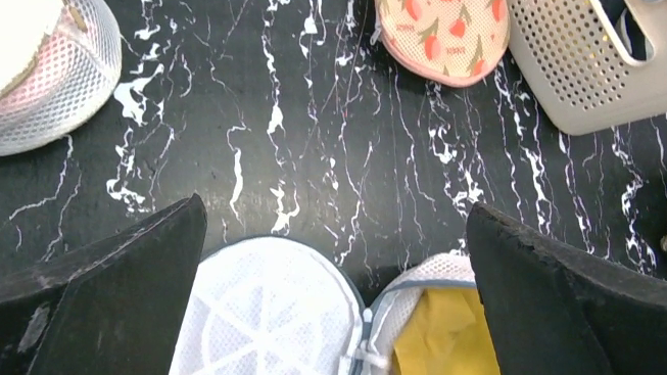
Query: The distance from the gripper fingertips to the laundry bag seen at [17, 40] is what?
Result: About 23.8 centimeters
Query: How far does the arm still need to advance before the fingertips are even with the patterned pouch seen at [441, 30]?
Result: About 31.9 centimeters
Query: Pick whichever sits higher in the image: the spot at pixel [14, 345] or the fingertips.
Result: The fingertips
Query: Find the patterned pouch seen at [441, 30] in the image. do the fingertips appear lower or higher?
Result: Lower
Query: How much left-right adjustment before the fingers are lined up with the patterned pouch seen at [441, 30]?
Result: Right: 10.8 centimeters
